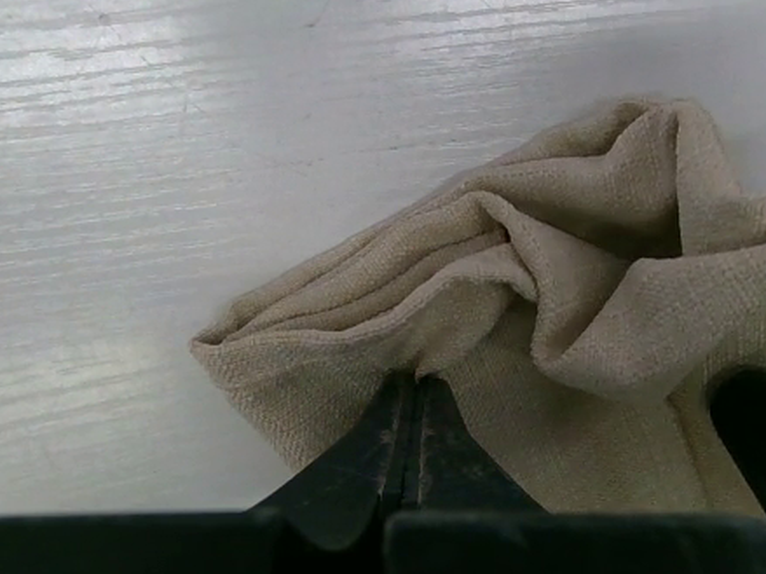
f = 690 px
> which way to nudge the arm for the cloth @ column 597, row 271, left or right
1. right
2. left
1
> What is the depth value of the cloth @ column 597, row 271?
1. 37 inches
2. 5 inches
3. 19 inches
4. 10 inches
2
